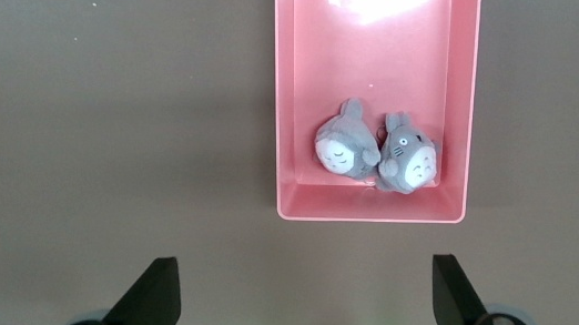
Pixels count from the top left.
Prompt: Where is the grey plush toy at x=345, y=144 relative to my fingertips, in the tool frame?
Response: Shift 2.9 cm right, 3.5 cm down and 39.3 cm forward.

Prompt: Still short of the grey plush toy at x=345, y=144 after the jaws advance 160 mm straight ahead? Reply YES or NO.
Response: YES

